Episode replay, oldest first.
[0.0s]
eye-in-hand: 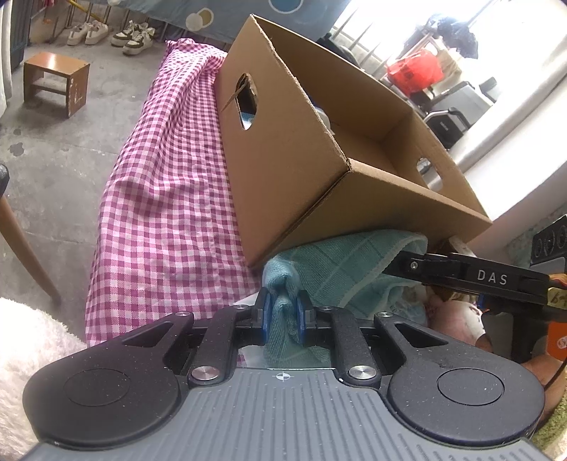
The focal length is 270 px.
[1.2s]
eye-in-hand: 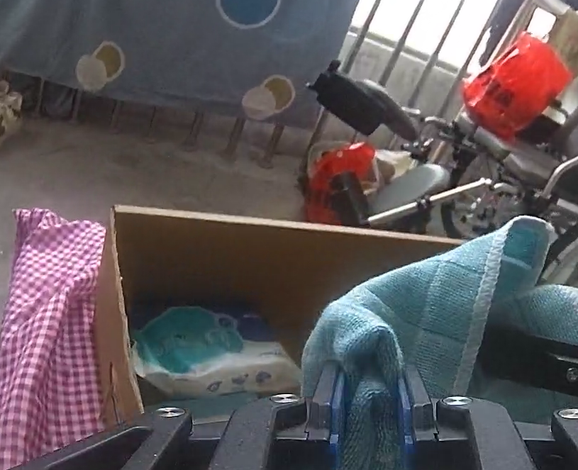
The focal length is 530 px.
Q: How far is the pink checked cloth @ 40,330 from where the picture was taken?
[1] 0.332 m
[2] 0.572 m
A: [1] 0.332 m
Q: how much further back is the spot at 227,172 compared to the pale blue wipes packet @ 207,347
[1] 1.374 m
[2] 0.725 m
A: [1] 1.374 m
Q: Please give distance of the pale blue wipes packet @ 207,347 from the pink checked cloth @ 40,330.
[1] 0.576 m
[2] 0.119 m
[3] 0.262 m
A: [2] 0.119 m
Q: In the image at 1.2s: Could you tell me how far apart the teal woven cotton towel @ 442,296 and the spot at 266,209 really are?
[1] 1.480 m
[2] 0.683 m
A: [1] 1.480 m
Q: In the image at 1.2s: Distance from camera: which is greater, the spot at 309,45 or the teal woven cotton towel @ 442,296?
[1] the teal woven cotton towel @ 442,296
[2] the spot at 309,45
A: [2] the spot at 309,45
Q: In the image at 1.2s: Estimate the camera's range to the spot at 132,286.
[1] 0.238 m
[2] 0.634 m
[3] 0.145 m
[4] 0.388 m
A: [4] 0.388 m
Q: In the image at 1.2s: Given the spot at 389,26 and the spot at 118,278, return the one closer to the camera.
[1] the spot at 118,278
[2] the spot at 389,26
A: [1] the spot at 118,278
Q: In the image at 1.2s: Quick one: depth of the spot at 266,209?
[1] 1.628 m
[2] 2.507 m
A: [1] 1.628 m
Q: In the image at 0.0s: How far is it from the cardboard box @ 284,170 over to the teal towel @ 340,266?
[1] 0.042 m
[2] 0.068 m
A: [2] 0.068 m
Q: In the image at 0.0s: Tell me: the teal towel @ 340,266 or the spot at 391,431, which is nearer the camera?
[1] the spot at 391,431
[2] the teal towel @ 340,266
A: [1] the spot at 391,431
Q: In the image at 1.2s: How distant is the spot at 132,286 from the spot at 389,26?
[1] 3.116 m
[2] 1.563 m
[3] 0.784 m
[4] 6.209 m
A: [2] 1.563 m
